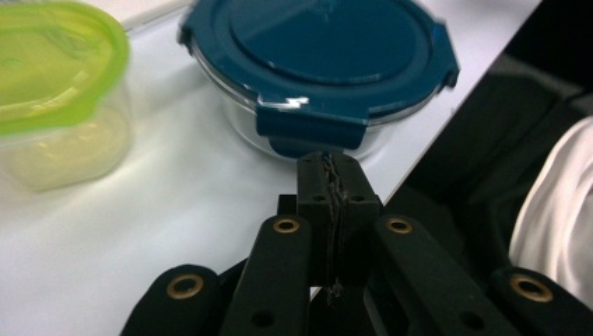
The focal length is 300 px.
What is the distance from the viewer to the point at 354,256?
0.082 m

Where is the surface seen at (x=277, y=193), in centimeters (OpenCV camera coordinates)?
(-1.2, 1.5, 18.5)

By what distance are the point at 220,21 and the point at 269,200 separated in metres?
0.106

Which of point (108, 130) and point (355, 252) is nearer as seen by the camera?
point (355, 252)

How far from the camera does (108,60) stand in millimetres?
150

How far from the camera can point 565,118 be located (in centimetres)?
30.0

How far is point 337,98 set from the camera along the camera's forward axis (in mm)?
144

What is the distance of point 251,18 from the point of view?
0.171m

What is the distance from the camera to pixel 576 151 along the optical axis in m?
0.257

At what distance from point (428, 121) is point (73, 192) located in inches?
9.56

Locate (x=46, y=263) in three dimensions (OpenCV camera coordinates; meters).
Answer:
(-0.124, 0.047, 0.150)

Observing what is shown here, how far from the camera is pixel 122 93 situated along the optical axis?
220 mm

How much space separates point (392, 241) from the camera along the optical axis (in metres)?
0.068

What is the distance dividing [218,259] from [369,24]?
158 mm

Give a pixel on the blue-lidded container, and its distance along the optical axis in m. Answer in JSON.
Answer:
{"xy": [318, 70], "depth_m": 0.150}

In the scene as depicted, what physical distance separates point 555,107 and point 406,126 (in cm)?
20.7

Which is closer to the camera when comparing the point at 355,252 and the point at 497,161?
the point at 355,252
